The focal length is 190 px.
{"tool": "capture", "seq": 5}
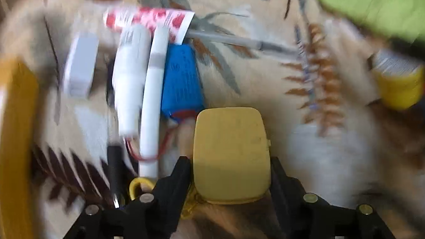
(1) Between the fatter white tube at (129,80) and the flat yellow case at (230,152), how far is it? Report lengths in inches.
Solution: Approximately 3.2 inches
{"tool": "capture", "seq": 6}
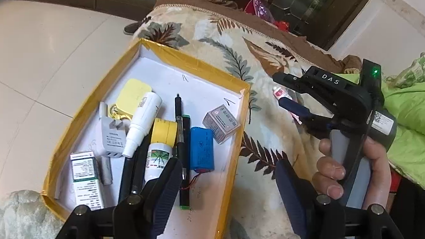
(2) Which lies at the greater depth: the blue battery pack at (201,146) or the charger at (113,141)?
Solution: The blue battery pack
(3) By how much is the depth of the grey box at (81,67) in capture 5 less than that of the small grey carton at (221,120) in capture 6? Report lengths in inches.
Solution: 7.2 inches
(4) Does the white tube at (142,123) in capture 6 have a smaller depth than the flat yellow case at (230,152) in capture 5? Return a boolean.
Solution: False
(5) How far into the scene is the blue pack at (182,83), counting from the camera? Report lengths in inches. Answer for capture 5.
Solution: Approximately 5.3 inches
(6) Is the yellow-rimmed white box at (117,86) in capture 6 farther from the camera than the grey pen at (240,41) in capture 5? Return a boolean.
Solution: True
